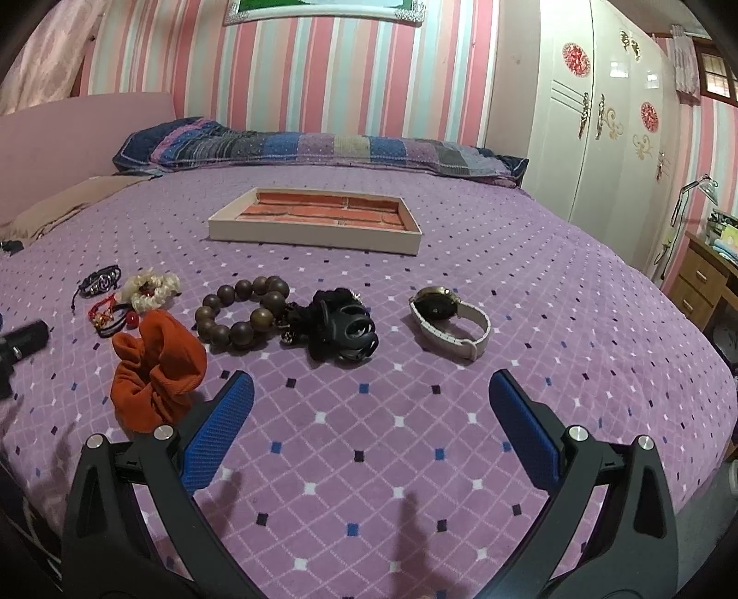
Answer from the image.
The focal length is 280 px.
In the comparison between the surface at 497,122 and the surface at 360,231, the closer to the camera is the surface at 360,231.
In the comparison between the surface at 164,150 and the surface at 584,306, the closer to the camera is the surface at 584,306.
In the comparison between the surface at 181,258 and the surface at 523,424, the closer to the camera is the surface at 523,424.
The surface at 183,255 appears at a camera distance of 35.3 cm.
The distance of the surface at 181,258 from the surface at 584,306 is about 58.9 cm.
